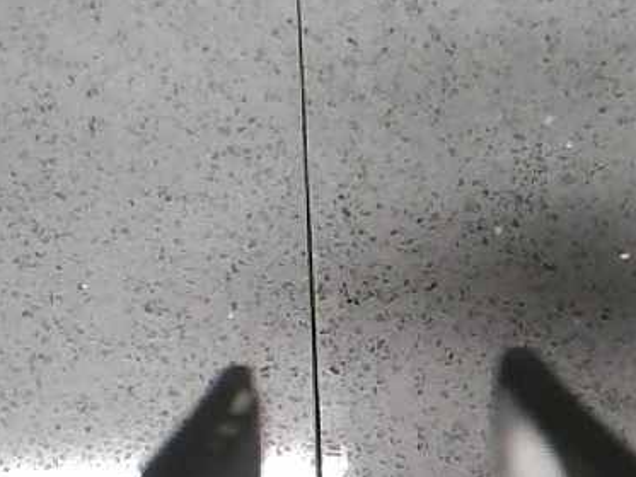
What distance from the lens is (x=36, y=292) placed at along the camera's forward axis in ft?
1.002

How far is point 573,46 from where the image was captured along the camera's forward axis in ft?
0.983

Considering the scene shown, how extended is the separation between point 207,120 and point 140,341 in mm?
82

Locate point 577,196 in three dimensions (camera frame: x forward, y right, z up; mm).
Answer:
(295, 93, 15)

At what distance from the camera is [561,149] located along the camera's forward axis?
0.297 m

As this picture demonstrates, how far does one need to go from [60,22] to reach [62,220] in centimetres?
7.4

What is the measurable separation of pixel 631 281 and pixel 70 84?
21.4 centimetres

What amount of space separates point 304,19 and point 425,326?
0.395 feet

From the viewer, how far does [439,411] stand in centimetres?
29.3

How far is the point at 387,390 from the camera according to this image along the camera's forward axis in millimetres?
294

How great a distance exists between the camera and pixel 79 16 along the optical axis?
1.030 ft

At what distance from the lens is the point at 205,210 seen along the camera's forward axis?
30.4 centimetres

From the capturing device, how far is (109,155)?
0.308 metres

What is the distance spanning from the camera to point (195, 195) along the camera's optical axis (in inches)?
12.00

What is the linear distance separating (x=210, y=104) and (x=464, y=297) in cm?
11.5

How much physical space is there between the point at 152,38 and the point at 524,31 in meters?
0.137

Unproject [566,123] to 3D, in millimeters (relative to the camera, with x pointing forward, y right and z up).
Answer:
(297, 90, 42)

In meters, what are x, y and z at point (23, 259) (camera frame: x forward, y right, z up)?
(0.307, -0.104, -0.007)
